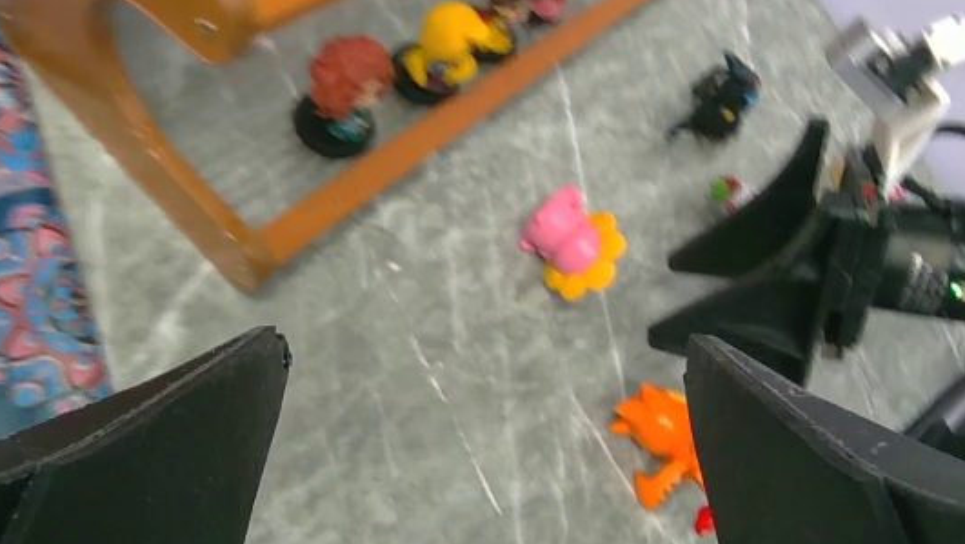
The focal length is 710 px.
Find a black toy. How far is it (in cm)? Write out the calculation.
Position in the image: (726, 93)
Endpoints: (696, 134), (746, 64)
Span in pixels = sqrt((746 - 696)^2 + (134 - 64)^2) = 86 px
True span: about 6.2 cm
Distance = focal length * true span / span in pixels = 710 * 6.2 / 86 = 51.2 cm
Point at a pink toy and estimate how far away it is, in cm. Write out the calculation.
Position in the image: (560, 231)
Endpoints: (539, 207), (594, 263)
Span in pixels = sqrt((594 - 539)^2 + (263 - 207)^2) = 78 px
True span: about 4.7 cm
Distance = focal length * true span / span in pixels = 710 * 4.7 / 78 = 42.8 cm
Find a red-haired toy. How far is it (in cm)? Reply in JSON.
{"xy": [351, 71], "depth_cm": 35.3}
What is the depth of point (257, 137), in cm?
39.7
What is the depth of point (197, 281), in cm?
35.4
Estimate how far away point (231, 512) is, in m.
0.122
